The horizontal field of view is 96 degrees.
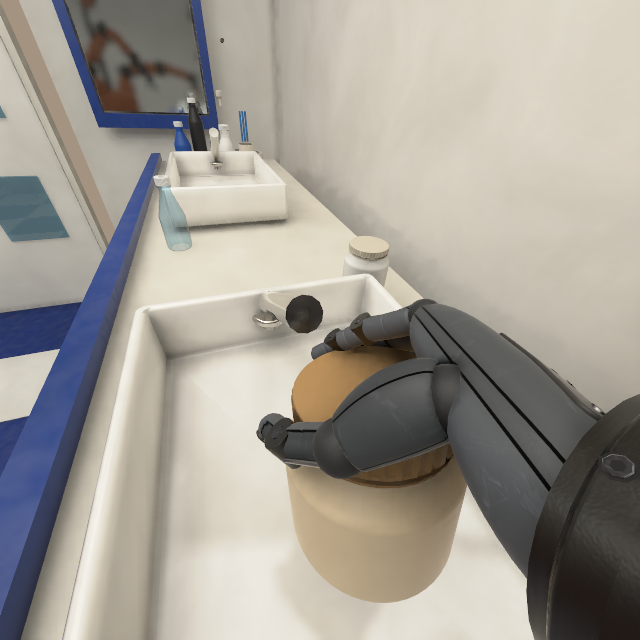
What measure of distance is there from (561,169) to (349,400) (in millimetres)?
524

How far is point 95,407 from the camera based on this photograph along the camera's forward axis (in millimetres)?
356

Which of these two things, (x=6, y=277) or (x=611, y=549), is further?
(x=6, y=277)

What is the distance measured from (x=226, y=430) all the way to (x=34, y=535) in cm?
16.6

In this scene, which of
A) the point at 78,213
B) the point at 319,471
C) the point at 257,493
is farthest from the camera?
the point at 78,213

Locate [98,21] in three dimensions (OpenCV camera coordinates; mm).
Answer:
(-955, -1287, 1227)

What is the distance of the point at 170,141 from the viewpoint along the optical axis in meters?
1.630

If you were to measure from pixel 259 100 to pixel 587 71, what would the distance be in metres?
1.749

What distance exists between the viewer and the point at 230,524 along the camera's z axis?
249mm

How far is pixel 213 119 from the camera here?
5.118ft

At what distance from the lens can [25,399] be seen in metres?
1.331

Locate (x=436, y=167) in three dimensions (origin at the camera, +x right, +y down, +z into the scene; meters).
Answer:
(0.256, -0.336, 0.626)

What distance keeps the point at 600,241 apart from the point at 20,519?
0.699 m

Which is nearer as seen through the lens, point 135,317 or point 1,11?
point 135,317

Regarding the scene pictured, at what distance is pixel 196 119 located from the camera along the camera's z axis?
3.997 ft

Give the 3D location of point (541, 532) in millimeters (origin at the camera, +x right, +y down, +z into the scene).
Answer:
(33, 32, 43)

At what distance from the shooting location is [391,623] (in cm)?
20.7

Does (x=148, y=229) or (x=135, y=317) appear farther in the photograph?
(x=148, y=229)

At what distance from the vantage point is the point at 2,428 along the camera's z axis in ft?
4.017

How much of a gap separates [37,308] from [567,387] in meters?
2.601

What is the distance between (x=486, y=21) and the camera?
1.541 feet

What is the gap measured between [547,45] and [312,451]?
0.614 metres

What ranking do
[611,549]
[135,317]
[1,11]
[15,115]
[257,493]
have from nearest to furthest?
[611,549]
[257,493]
[135,317]
[1,11]
[15,115]
